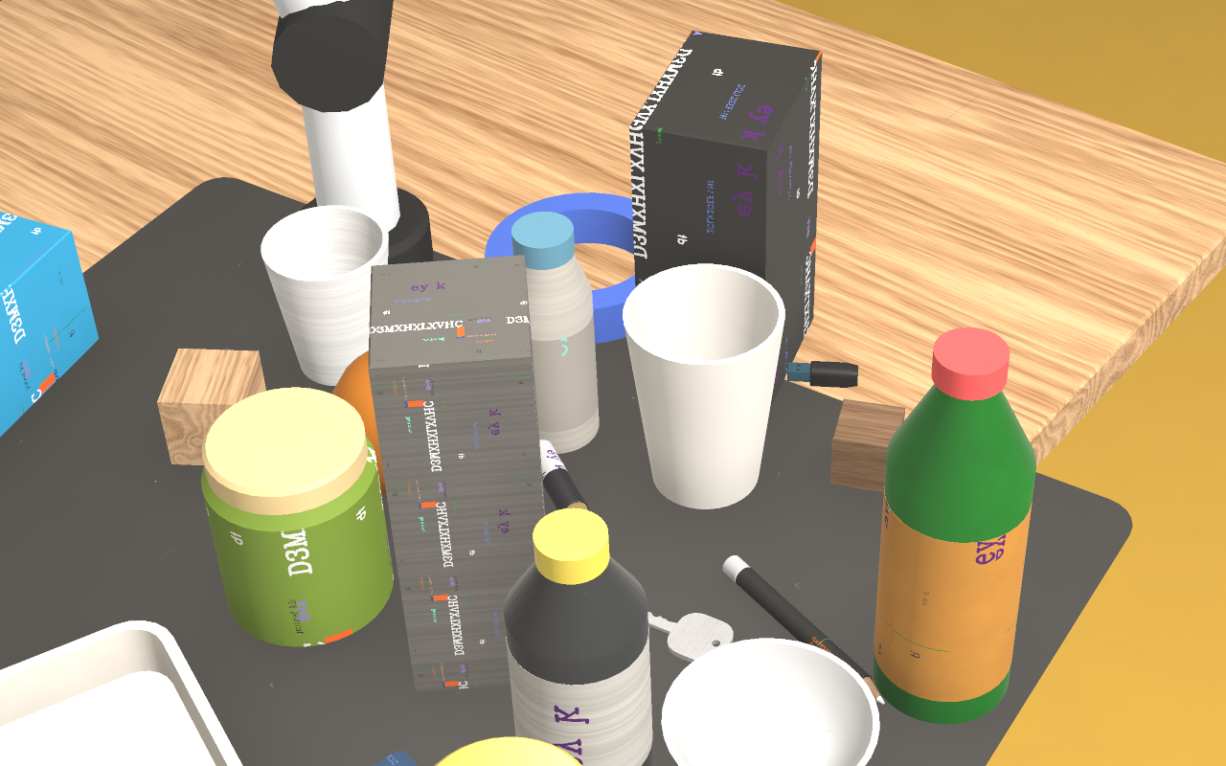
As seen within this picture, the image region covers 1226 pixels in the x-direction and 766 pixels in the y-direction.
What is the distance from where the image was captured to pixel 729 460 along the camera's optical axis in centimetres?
101.4

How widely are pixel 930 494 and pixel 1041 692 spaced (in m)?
0.969

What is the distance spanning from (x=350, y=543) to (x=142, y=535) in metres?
0.150

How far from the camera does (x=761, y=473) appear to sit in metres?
1.056

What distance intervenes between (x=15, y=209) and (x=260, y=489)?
0.429 m

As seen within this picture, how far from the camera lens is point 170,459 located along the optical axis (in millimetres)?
1075

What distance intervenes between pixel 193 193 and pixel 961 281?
1.508 ft

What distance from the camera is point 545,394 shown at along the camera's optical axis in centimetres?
104.7

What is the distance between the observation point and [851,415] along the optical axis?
1041 millimetres

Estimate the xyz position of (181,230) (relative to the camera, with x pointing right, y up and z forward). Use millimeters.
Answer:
(-254, 90, 1234)

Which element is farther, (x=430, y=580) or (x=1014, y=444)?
(x=430, y=580)

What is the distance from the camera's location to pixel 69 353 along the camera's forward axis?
1136 millimetres

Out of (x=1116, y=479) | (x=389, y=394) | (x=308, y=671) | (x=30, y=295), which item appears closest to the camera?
(x=389, y=394)

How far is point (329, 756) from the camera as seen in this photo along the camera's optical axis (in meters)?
0.927

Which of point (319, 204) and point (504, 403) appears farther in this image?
point (319, 204)

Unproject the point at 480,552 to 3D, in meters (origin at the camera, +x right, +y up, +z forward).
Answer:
(-0.057, -0.073, 0.898)

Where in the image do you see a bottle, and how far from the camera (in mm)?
(559, 330), 1022 mm

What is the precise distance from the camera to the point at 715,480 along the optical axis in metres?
1.022
